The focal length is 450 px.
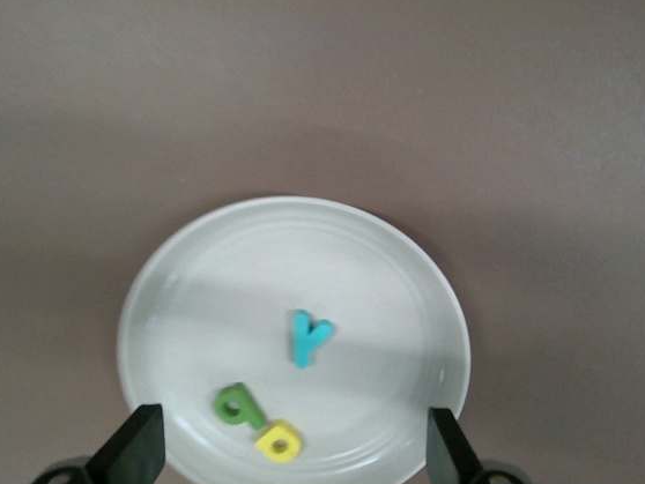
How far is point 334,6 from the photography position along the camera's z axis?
0.764ft

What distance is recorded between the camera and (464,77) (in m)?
0.24

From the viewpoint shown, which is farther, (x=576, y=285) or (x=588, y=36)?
(x=576, y=285)

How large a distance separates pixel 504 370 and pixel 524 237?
8.4cm

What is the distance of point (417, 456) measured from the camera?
26.5 centimetres

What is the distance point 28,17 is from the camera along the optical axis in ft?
0.79

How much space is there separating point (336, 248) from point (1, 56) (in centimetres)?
21.1

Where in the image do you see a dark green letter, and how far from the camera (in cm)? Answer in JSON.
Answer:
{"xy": [237, 406], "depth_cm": 28.3}

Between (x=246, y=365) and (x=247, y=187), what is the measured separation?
0.359ft

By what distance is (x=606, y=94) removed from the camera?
23.5cm

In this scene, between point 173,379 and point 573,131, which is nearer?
point 573,131

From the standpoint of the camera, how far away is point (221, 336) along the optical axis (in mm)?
272

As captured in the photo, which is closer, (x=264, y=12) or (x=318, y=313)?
(x=264, y=12)

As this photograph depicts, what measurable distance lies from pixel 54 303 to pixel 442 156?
25.0cm

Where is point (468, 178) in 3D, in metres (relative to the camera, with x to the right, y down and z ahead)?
(0.081, -0.035, 0.248)

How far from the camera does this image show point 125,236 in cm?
26.7

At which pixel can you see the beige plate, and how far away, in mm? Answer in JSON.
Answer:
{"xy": [210, 288], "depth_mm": 261}

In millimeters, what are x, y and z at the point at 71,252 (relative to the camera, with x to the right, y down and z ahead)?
(-152, 6, 271)

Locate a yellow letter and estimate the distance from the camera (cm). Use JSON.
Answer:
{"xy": [279, 441], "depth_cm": 28.7}

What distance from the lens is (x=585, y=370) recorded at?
27.0 centimetres
